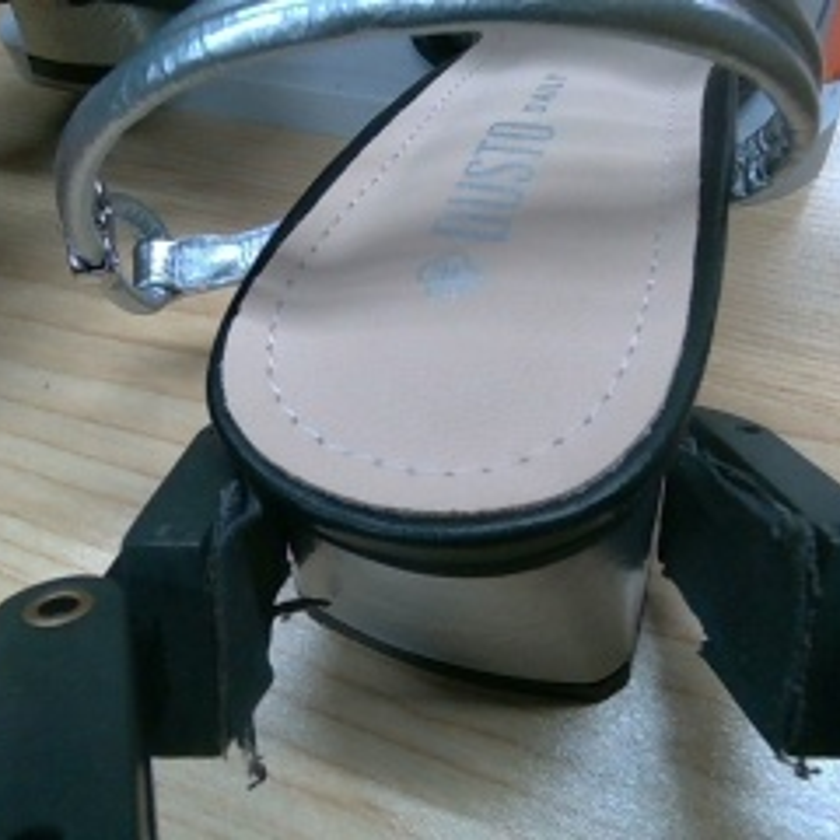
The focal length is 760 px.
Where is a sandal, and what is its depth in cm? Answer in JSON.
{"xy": [467, 334], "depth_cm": 8.0}
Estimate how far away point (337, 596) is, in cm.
8.7
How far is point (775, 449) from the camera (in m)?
0.082
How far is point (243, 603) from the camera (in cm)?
7.3
